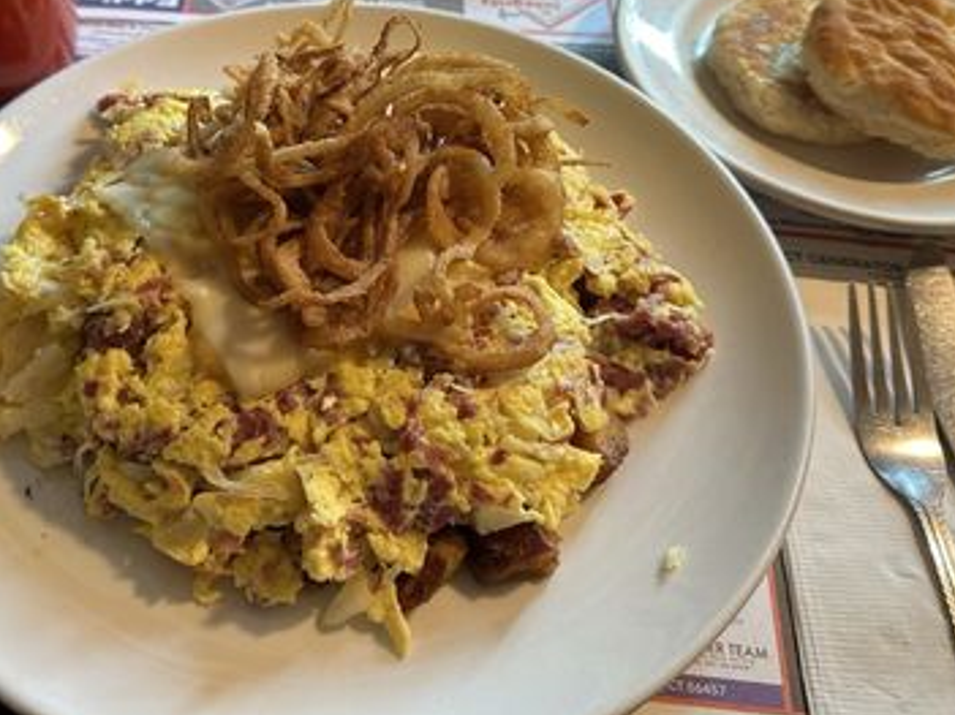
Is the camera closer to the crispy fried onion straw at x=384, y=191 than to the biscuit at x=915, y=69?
yes
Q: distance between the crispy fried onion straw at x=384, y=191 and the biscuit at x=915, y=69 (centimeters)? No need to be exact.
approx 22 centimeters
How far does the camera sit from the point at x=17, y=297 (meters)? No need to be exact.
Estimated at 0.42 meters.
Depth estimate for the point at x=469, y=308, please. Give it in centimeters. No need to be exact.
Maybe 41 centimeters.
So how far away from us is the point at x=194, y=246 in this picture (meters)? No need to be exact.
0.41 meters from the camera.
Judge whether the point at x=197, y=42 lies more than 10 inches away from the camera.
yes
